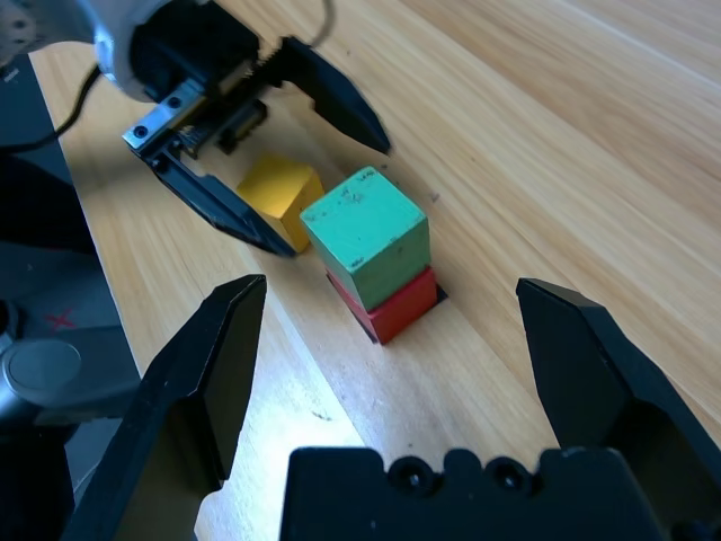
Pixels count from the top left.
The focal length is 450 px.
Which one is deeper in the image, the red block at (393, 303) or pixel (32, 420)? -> Pixel (32, 420) is the more distant one.
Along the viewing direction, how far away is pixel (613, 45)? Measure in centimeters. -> Depth: 31.0 centimeters.
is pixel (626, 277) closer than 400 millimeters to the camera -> Yes
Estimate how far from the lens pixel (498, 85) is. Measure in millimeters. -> Pixel (498, 85) sits about 317 millimeters away.
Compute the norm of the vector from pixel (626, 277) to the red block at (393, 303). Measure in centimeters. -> It comes to 12.4 centimeters.
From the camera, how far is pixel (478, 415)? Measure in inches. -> That's 8.3 inches.
